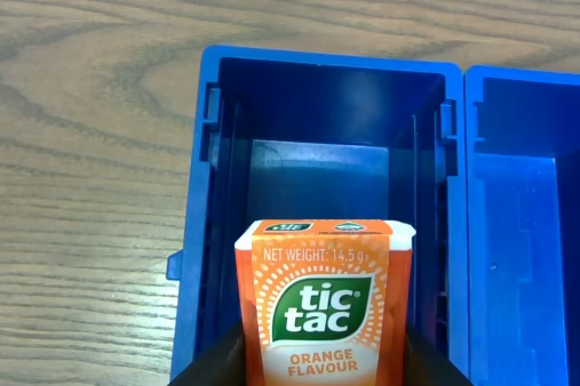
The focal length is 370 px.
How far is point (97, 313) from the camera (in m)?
0.20
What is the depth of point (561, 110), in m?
0.16
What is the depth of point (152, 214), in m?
0.21
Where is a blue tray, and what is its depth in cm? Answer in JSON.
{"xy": [526, 163], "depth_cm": 22.0}
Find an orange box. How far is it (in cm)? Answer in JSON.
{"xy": [323, 268], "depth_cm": 7.1}
